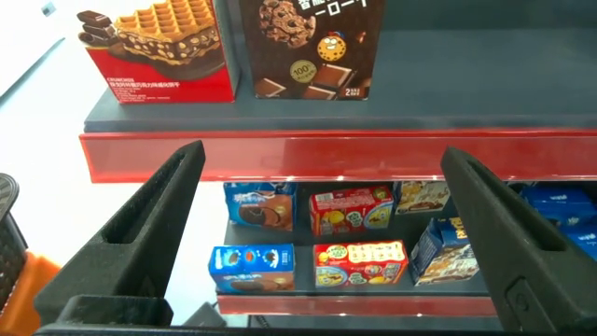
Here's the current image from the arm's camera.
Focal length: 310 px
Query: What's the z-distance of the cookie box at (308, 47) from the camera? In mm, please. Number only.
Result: 204
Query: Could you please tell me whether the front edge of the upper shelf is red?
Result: Yes, the front edge of the upper shelf is red.
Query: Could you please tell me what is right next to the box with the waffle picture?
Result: A dark brown box with pictures of a chocolate cookie and chocolate pieces is next to the waffle box.
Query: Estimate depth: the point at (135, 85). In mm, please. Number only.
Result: 228
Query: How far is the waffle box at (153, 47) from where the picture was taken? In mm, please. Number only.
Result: 205
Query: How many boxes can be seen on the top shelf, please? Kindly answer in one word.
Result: Two
